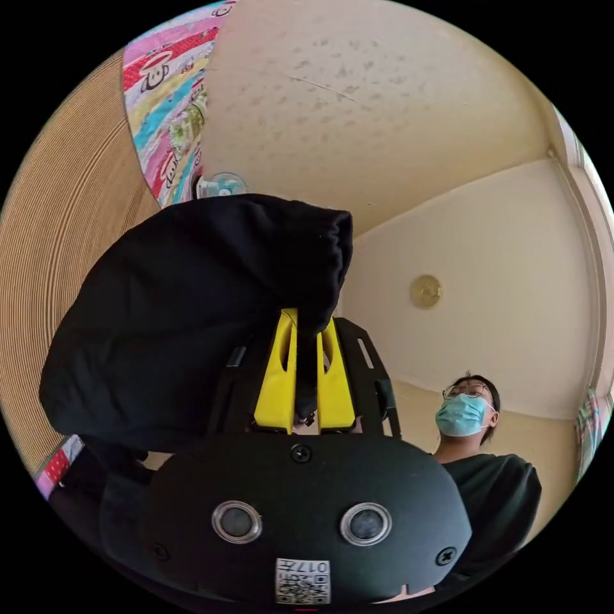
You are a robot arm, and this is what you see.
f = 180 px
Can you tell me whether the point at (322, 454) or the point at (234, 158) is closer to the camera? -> the point at (322, 454)
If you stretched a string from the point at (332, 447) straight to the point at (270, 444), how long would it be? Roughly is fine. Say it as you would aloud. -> two centimetres
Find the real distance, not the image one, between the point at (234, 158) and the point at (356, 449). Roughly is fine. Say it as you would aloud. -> one hundred eighty-eight centimetres
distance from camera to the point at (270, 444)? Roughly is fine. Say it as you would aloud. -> five centimetres
